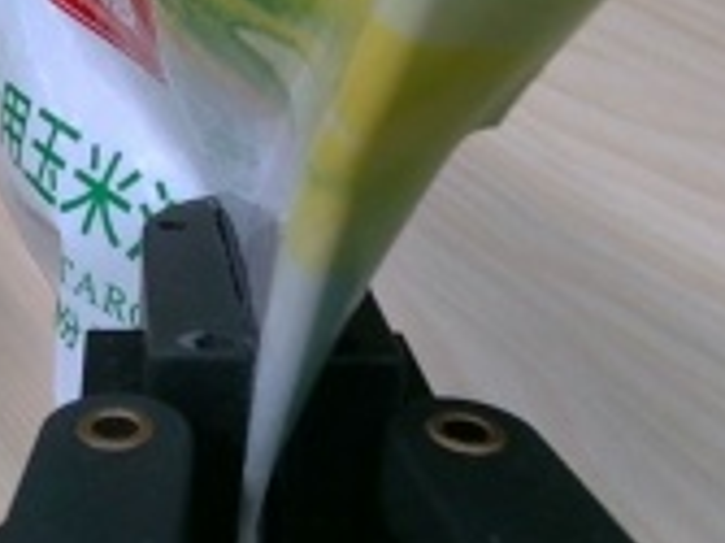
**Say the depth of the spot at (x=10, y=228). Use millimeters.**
294 millimeters

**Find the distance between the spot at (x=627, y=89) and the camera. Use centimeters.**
32.9 centimeters

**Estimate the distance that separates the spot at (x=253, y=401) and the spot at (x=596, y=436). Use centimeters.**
19.3 centimeters

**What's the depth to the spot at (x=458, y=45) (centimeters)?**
6.4 centimeters

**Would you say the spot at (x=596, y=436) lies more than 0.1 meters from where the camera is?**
yes

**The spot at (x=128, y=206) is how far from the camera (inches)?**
5.4 inches

